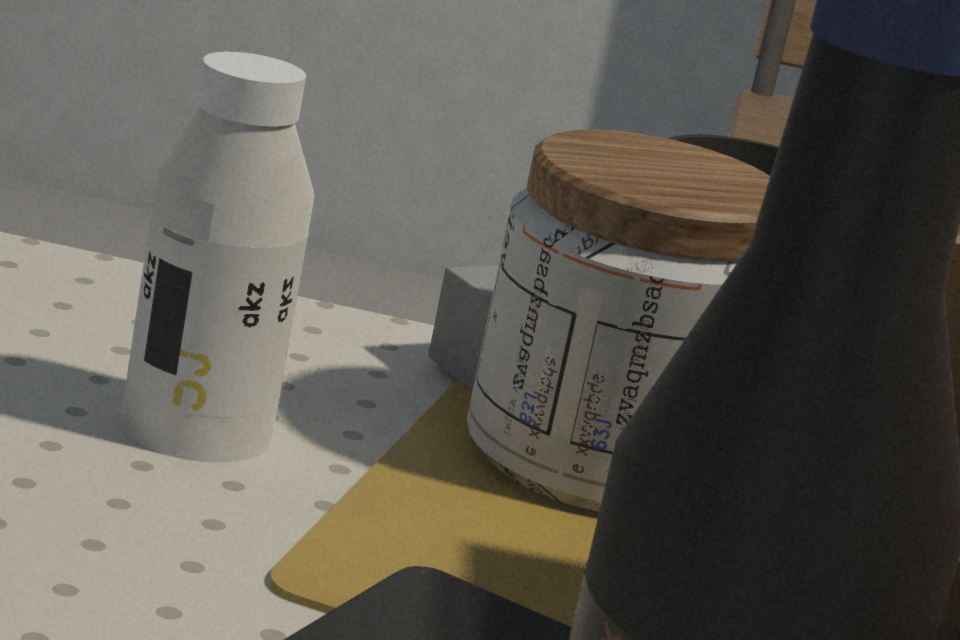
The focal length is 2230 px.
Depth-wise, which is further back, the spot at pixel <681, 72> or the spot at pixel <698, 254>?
the spot at pixel <681, 72>

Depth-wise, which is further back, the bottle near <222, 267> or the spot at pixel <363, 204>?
the spot at pixel <363, 204>

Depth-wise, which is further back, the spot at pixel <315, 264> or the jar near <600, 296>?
the spot at pixel <315, 264>

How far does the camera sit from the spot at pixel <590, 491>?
approx. 67.1 cm

